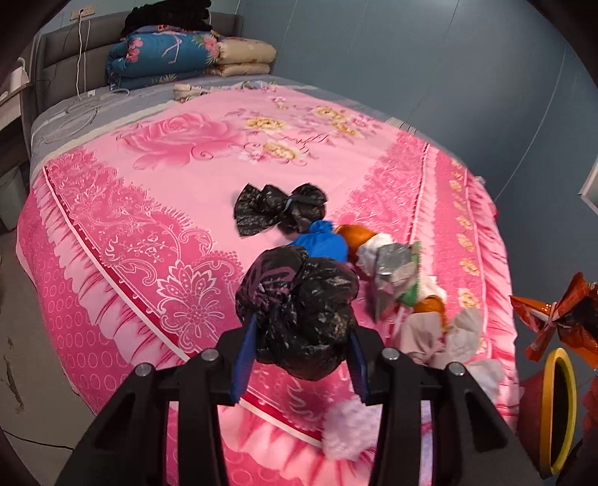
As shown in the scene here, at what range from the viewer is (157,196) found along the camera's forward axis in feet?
0.920

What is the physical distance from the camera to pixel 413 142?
738 millimetres

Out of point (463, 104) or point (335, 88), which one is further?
point (335, 88)

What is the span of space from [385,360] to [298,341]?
0.040 metres

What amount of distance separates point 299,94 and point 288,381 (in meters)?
1.077

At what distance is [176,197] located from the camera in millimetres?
289

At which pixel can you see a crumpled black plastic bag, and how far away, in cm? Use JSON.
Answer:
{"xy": [299, 314], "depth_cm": 10.1}

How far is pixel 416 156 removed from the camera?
68.4 cm

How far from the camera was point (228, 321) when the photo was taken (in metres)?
0.197

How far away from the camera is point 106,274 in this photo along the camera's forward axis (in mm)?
180

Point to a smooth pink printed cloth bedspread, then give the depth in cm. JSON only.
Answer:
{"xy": [168, 179], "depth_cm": 31.1}

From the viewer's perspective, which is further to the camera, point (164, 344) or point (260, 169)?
point (260, 169)

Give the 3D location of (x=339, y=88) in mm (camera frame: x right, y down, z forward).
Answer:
(308, -1264, 1405)

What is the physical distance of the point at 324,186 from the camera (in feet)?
1.319

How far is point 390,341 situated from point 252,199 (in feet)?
0.818

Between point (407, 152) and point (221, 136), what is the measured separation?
0.600 m

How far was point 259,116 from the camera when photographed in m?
0.571

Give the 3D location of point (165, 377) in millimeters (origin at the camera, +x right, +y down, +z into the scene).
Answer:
(-48, 44, 64)

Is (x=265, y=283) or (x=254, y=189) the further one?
(x=254, y=189)
